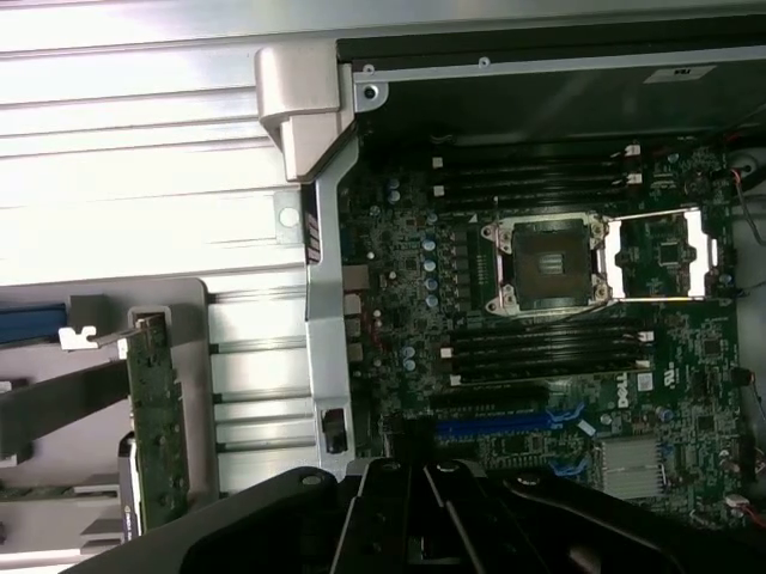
Between the gpu near (154, 419) and the motherboard near (478, 360), how far is it? I need it in cm. No need to be exact.
23 centimetres
How wide is the open CPU socket near (552, 262) where the fingers would close on it? I need it in cm. No need to be exact.
7 centimetres
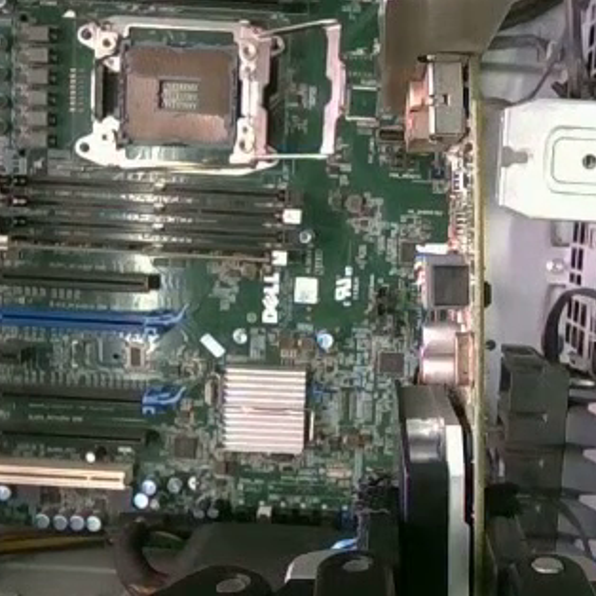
Between the silver heat sink near (268, 405) and the gpu near (437, 433), how far is it? I need it in cm. No need to be exact.
26 centimetres
How wide is the silver heat sink near (268, 405) where the fingers would close on it? I need it in cm. No need to be exact.
4 centimetres
